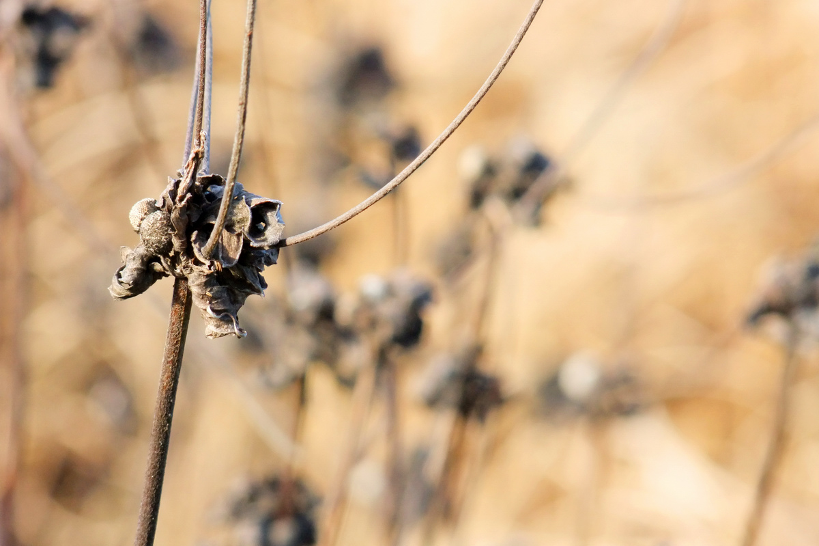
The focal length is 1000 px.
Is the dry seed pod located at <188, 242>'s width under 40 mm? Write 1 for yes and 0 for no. 1
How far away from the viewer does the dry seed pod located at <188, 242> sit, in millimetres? around 116 mm
